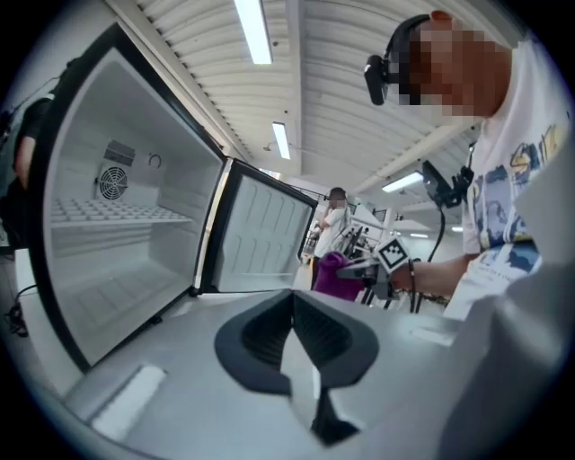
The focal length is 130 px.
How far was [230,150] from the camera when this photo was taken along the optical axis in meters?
3.154

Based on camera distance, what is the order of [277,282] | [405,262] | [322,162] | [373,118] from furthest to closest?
[322,162] → [373,118] → [277,282] → [405,262]

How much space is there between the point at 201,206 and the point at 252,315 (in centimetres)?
38.7

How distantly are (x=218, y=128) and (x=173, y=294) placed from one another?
3414mm

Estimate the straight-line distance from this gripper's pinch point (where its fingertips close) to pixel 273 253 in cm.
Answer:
41.3

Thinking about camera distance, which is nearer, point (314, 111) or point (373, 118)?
point (373, 118)

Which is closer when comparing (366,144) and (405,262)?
(405,262)

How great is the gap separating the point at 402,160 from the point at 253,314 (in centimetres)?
274.6

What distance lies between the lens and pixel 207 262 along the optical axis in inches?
14.27

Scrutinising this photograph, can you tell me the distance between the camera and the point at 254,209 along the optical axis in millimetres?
436

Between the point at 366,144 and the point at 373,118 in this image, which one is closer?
the point at 373,118

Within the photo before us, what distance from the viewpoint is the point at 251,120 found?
226.9 centimetres

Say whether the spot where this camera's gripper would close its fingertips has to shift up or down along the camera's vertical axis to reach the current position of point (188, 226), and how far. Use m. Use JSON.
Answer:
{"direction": "up", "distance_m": 0.046}

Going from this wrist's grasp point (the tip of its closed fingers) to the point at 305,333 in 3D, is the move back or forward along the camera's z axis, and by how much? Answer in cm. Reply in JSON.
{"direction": "back", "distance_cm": 2.3}

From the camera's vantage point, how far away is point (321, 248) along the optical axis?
5.111 feet

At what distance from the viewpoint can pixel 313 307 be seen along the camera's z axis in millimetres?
81

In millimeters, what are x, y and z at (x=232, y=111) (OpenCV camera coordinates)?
(-1114, -2204, 2057)

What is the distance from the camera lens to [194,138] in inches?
8.57

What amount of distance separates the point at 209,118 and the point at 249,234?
3108 mm

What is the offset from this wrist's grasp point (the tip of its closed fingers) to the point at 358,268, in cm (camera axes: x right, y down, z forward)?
(16.5, 5.5, 19.5)

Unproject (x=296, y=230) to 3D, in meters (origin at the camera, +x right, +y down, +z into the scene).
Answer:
(0.028, 0.024, 0.555)

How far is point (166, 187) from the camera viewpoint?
0.339 metres

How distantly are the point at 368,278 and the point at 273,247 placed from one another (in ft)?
1.112

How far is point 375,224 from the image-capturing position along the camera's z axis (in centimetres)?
358.4

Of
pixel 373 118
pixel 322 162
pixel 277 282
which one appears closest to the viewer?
pixel 277 282

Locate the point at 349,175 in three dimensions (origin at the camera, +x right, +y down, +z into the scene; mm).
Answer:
(1589, -1307, 3306)

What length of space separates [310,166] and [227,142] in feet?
7.580
